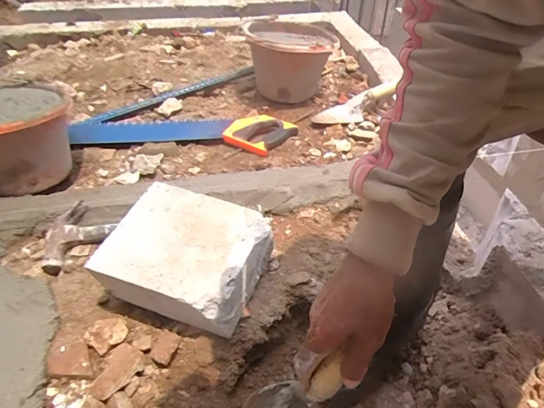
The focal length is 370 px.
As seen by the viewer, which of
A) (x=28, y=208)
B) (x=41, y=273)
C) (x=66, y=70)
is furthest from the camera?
(x=66, y=70)

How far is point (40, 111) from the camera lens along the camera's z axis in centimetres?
74.9

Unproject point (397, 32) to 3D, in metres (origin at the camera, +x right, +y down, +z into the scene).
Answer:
(0.618, -0.839, 1.766)

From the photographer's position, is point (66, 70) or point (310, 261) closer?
point (310, 261)

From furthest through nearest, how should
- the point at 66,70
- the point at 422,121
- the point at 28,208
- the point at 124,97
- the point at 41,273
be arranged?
the point at 66,70, the point at 124,97, the point at 28,208, the point at 41,273, the point at 422,121

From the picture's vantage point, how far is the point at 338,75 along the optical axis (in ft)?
3.972

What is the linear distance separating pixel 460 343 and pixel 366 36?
1138mm

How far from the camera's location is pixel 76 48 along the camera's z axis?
4.633ft

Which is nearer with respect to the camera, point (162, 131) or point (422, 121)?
point (422, 121)

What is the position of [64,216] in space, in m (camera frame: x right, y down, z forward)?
(-0.360, 0.021, 0.705)

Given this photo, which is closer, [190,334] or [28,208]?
[190,334]

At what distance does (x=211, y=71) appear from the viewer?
1180 millimetres

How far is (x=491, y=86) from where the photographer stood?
309 millimetres

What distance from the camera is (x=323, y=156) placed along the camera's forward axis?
859 mm

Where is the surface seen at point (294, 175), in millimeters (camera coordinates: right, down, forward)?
(50, -60, 778)

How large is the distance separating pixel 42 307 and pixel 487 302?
0.756m

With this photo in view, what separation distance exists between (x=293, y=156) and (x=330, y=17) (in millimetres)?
1000

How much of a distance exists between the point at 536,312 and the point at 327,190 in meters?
0.412

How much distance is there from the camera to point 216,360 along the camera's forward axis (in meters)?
0.555

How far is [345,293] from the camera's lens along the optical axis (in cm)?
34.0

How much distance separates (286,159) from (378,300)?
0.570 meters

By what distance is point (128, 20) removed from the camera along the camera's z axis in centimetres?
162.4

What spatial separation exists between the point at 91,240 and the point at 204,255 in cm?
27.0
